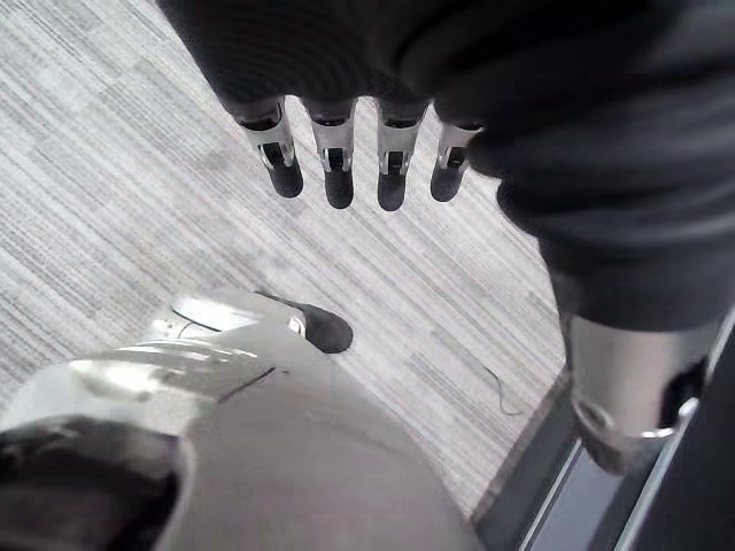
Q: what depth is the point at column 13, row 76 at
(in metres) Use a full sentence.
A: The distance between the lens and the point at column 13, row 76 is 0.508 m.
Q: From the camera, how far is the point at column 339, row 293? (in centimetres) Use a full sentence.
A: The camera is separated from the point at column 339, row 293 by 60.3 cm.
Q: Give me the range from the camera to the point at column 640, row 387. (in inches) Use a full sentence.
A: Along the camera's viewing axis, the point at column 640, row 387 is 2.9 in out.
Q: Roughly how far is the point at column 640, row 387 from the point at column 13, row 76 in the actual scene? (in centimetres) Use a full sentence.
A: Taking depth into account, the point at column 640, row 387 and the point at column 13, row 76 are 81.4 cm apart.
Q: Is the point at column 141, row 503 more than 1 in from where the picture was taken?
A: yes
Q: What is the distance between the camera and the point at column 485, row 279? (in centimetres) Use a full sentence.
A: From where the picture was taken, the point at column 485, row 279 is about 67.6 cm away.
